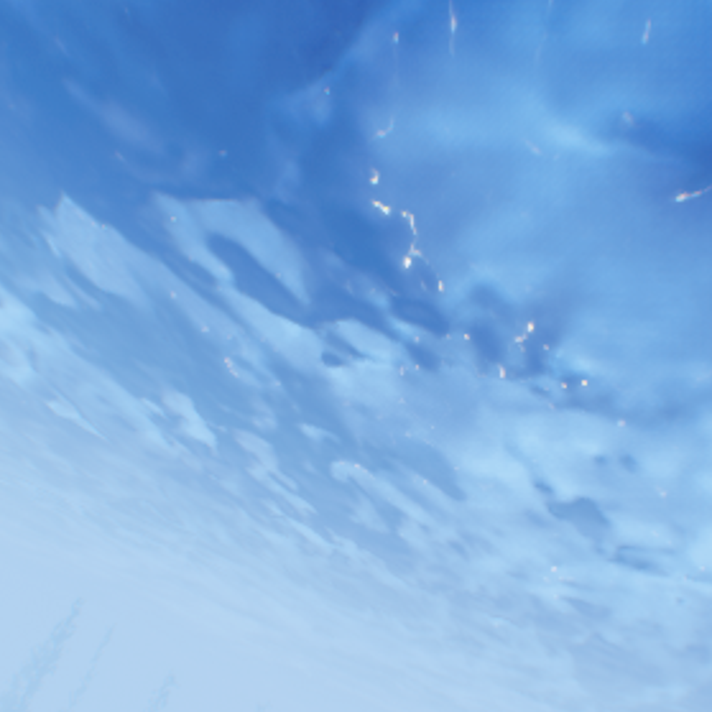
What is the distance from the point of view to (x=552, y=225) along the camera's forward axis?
1046 cm

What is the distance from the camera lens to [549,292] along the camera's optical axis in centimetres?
1153

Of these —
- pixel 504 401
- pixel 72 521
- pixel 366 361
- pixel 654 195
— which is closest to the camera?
pixel 654 195

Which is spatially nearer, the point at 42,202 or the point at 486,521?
the point at 42,202

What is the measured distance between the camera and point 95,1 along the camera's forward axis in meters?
11.0

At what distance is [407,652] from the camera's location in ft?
125

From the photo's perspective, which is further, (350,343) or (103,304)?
(103,304)

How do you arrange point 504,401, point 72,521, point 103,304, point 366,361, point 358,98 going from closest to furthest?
point 358,98 < point 504,401 < point 366,361 < point 103,304 < point 72,521

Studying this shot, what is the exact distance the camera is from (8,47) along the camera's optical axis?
494 inches

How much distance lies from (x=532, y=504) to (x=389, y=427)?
363 centimetres

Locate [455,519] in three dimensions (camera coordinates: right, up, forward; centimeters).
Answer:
(260, -427, 2049)

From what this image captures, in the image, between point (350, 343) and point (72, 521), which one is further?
point (72, 521)

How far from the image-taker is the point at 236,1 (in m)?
9.90

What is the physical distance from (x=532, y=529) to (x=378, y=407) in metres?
5.17

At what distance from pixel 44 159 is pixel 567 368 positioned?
9.43 metres

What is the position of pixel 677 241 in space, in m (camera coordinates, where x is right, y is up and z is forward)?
(3.86, 1.32, 9.72)

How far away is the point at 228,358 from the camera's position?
18.2m

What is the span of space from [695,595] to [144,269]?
46.1ft

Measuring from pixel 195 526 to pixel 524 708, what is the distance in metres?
18.5

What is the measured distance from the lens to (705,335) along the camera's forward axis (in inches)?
425

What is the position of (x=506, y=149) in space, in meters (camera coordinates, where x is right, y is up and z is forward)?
(1.80, 2.35, 9.80)

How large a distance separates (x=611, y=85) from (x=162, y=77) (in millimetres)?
6054

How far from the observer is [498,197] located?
1050cm
